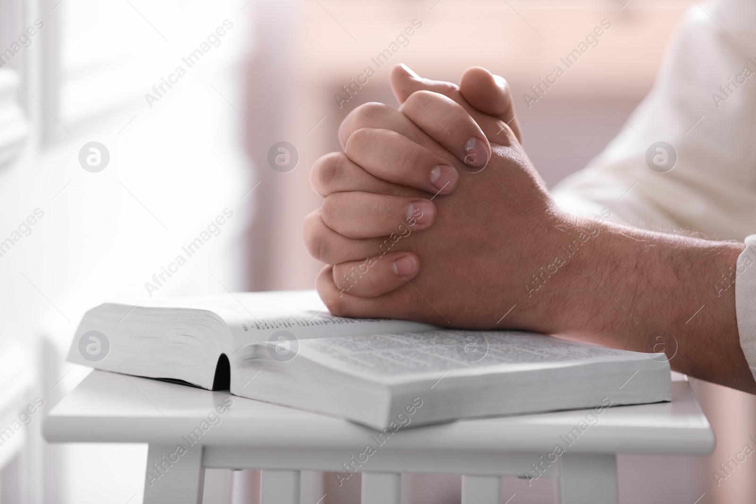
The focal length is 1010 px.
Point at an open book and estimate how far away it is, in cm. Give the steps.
Pixel: (358, 359)
Edges: (77, 336), (667, 390)
Apparent size = sqrt((667 - 77)^2 + (390 - 336)^2) = 592 px
Actual size: about 27.0 cm
Depth = focal length * actual size / apparent size = 1010 * 27.0 / 592 = 46.1 cm
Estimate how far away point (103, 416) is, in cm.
42.6
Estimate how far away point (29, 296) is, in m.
0.639
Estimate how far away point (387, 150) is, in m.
0.536
